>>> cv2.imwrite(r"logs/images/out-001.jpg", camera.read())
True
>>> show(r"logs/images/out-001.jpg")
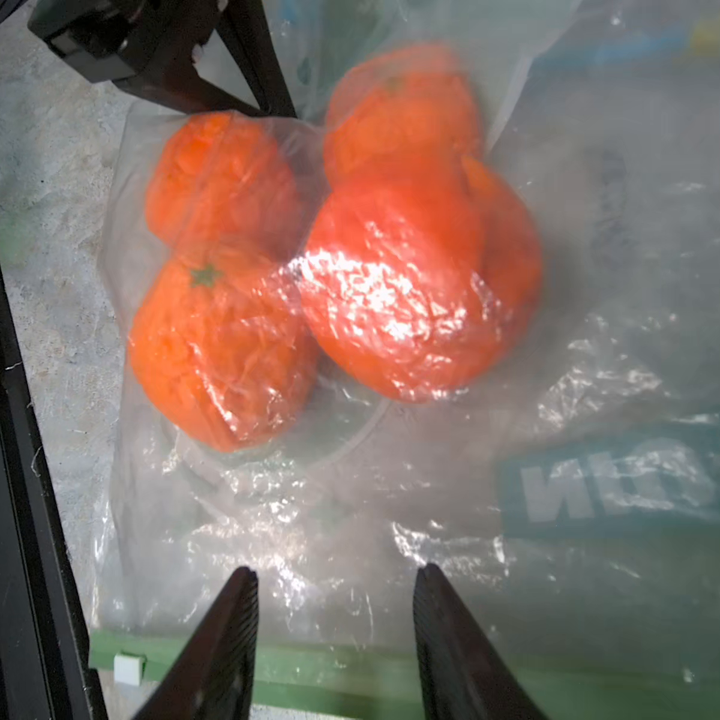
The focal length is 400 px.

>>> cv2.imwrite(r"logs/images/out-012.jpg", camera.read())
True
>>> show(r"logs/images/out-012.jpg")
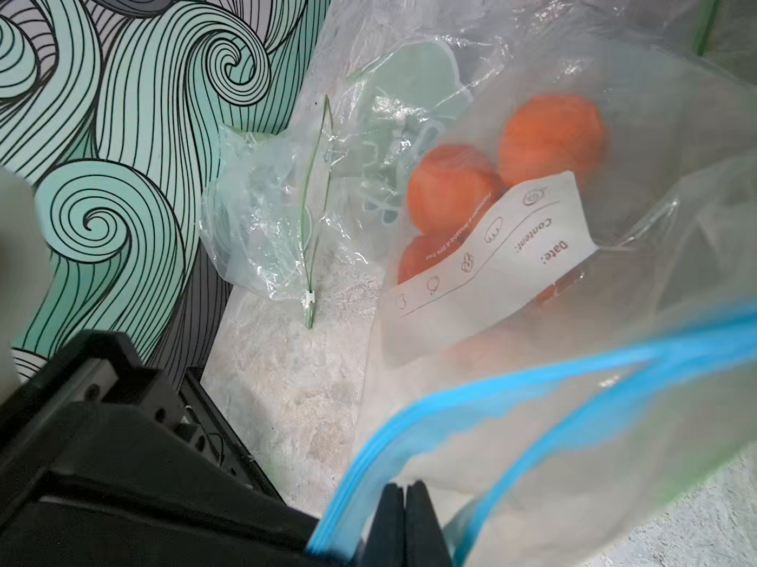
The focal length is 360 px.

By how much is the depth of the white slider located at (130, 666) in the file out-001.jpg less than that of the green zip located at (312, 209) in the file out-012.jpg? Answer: 12.8 inches
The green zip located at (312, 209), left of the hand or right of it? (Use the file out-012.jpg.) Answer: left
